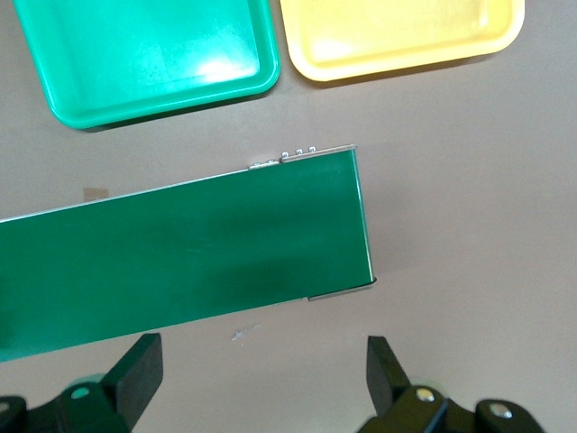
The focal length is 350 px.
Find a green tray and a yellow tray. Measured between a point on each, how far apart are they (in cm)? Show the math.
Green tray: pixel (117, 60), depth ≈ 38.6 cm
Yellow tray: pixel (339, 38), depth ≈ 39.7 cm
Offset in the image plane ≈ 25.1 cm
Depth offset = 39.7 − 38.6 = 1.1 cm
Total distance = √(offset in the image plane² + depth offset²) = √(25.1² + 1.1²) = 25.1 cm
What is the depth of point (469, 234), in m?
0.462
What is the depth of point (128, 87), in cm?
39.2
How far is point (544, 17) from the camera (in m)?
0.410
